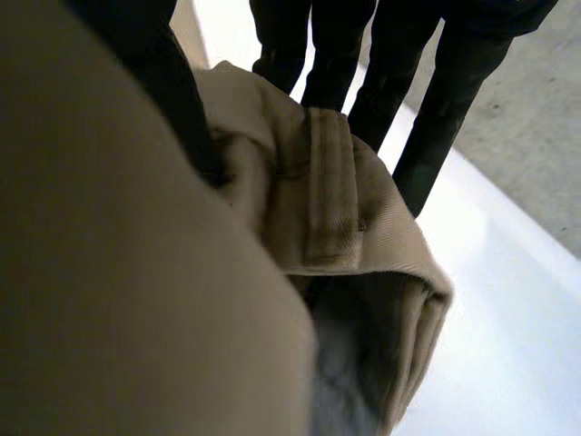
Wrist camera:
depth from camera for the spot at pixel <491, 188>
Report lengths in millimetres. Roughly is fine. 500
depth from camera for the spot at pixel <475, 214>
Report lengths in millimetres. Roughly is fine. 363
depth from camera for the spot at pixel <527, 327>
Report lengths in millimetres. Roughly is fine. 255
